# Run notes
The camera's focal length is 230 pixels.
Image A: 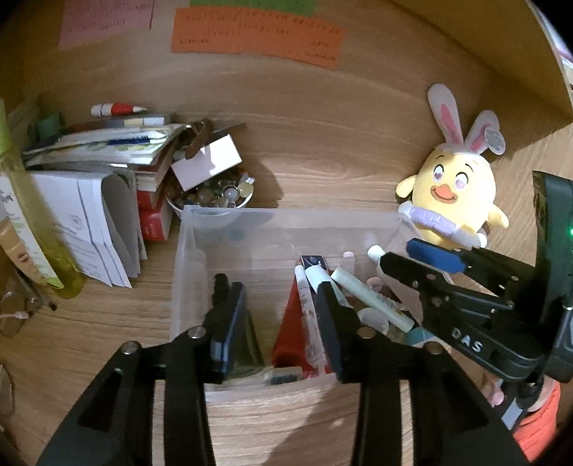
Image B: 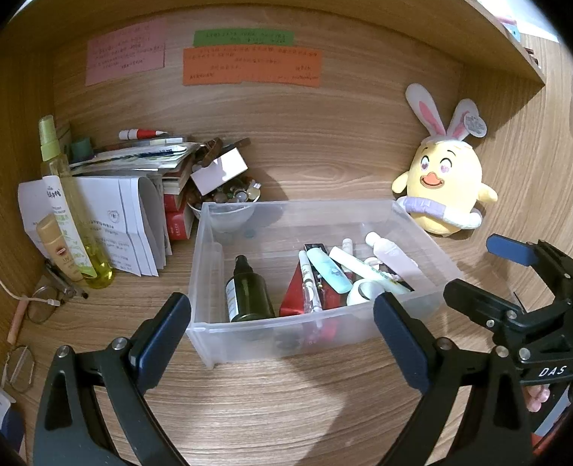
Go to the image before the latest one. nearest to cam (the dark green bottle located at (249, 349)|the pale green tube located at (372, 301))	the dark green bottle
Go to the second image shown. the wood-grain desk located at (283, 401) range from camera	16 cm
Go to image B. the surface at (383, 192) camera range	45 cm
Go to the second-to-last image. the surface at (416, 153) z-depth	36 cm
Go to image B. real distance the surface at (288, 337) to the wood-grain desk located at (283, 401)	6 cm
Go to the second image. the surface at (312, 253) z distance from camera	28 cm
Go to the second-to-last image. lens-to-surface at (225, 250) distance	24 cm
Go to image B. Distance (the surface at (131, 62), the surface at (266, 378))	44 cm
